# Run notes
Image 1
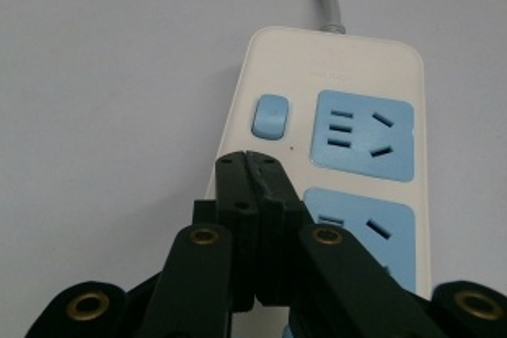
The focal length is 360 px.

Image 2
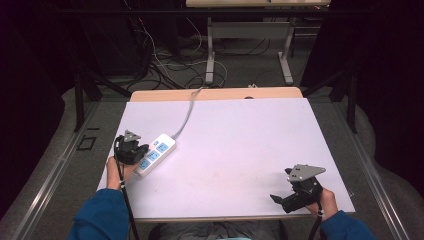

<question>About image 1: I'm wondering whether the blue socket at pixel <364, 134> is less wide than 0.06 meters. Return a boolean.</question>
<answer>True</answer>
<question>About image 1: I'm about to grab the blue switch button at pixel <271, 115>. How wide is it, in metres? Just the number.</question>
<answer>0.011</answer>
